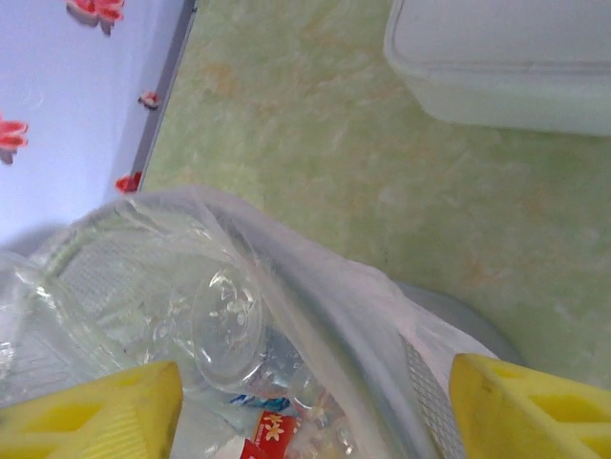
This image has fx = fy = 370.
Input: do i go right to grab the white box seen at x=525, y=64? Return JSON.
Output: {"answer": true}
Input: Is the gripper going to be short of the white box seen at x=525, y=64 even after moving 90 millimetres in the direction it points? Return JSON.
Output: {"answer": true}
